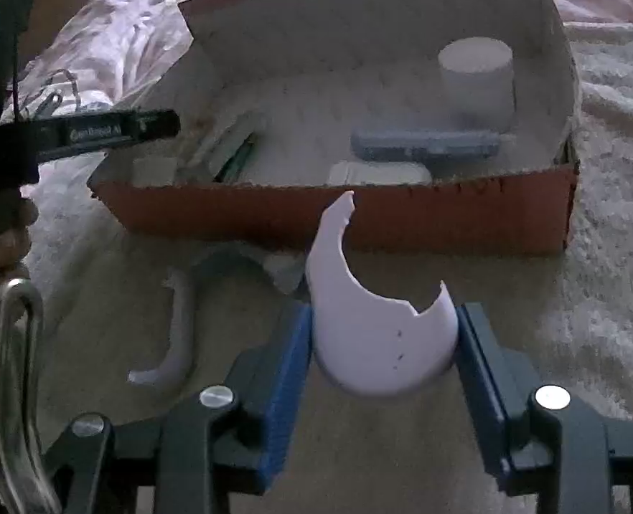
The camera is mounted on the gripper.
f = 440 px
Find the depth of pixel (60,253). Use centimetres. 30.3
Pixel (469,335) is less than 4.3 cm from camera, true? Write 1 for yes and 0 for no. 0
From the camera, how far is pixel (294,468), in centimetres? 16.3
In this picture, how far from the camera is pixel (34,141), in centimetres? 14.9
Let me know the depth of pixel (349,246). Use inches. 8.3
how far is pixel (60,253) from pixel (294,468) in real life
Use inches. 9.8
